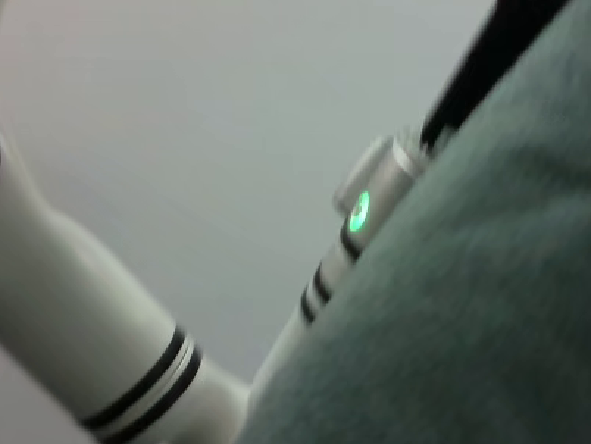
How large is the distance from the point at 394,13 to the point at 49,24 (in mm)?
242

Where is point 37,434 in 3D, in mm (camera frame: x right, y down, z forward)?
(-163, 135, 574)

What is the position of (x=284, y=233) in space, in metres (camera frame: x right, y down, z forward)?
(-0.008, 0.008, 0.622)

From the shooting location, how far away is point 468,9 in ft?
2.207

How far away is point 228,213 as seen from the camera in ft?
2.028

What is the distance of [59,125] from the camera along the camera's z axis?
61.1 centimetres

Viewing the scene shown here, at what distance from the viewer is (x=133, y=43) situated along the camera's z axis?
0.628 meters

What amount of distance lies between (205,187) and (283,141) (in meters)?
0.064

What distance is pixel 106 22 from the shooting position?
62.8 centimetres

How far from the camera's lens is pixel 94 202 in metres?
0.605

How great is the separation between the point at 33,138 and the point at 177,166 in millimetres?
94

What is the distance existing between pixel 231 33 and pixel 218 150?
8.6 centimetres

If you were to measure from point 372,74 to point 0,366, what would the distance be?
0.323 metres

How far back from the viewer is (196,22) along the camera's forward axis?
2.093 ft

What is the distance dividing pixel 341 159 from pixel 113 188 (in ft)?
0.519

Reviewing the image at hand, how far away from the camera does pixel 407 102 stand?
0.653 metres

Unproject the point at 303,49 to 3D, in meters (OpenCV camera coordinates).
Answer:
(0.006, -0.124, 0.647)

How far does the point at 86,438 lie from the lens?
0.578 metres
